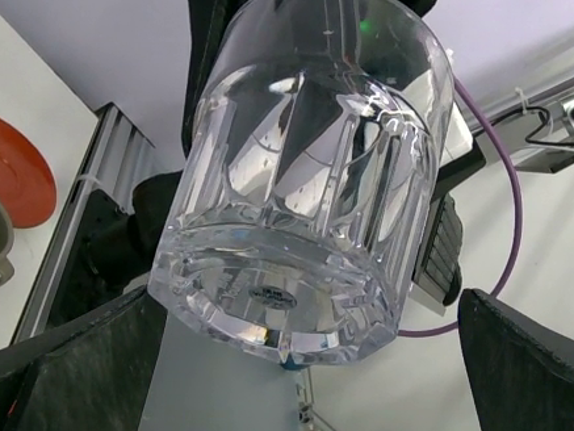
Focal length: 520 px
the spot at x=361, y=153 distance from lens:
12.2 centimetres.
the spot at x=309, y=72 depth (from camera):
12.8 centimetres.
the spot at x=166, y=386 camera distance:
58.4 centimetres.
